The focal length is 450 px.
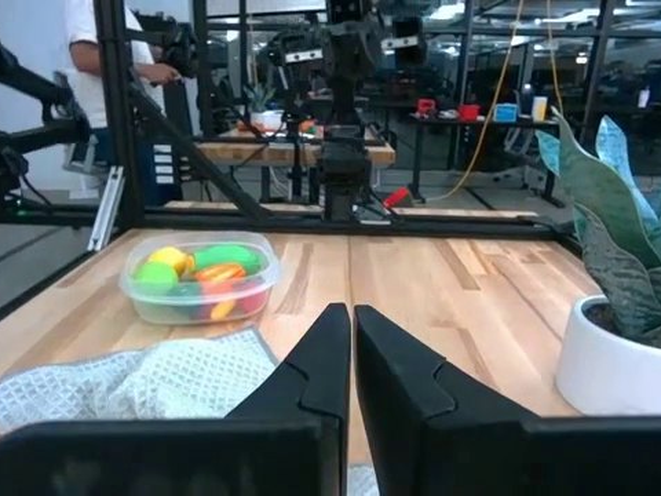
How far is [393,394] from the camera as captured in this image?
72mm

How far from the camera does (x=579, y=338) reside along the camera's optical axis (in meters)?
0.36

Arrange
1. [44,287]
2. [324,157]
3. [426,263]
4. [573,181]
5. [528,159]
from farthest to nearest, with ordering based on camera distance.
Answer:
[528,159]
[324,157]
[426,263]
[44,287]
[573,181]

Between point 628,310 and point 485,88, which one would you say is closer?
point 628,310

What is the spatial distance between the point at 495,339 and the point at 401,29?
1.298 ft

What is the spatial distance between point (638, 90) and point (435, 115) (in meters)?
1.91

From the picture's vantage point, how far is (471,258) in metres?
0.67

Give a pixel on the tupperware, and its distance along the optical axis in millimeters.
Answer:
[200, 281], 442 millimeters

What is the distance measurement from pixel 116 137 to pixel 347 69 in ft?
1.29

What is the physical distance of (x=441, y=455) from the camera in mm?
54

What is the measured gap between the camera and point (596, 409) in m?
0.35

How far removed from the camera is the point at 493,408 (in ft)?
0.20

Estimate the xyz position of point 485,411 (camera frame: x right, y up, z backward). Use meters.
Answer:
(0.021, -0.022, -0.061)

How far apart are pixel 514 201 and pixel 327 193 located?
412.5 centimetres

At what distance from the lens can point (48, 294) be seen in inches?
20.58

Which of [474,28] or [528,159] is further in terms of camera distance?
[528,159]

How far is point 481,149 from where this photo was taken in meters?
4.95

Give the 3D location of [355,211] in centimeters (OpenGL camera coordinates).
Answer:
(4.3, 6.2, -77.3)
